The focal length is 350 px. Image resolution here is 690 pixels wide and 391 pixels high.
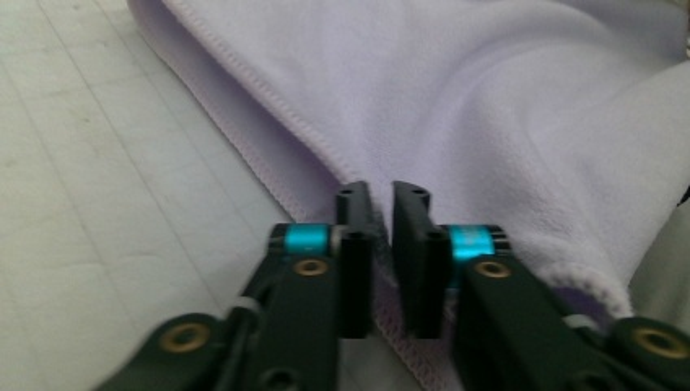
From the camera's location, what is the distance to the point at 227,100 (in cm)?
12.4

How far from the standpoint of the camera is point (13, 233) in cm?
9.6

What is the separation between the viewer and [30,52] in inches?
5.09

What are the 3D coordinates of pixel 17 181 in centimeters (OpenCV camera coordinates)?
(-9.7, -0.4, 10.4)

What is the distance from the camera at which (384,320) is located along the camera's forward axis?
0.093 m

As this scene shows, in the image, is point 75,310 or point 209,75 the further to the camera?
point 209,75

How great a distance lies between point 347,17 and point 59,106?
13.2 cm

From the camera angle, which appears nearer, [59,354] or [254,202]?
[59,354]

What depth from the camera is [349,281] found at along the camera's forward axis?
0.251 ft

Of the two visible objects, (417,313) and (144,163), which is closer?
(417,313)

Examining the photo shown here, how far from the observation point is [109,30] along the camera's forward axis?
0.482 ft

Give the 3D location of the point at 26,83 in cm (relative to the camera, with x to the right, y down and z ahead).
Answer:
(-11.1, -3.9, 12.2)

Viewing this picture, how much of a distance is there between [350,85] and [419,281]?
10.1 cm

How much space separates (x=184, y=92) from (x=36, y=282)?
0.078 meters

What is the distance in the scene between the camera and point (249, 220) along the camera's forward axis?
0.118 meters

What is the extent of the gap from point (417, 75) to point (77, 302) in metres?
0.154

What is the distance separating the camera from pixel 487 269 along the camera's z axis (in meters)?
0.071
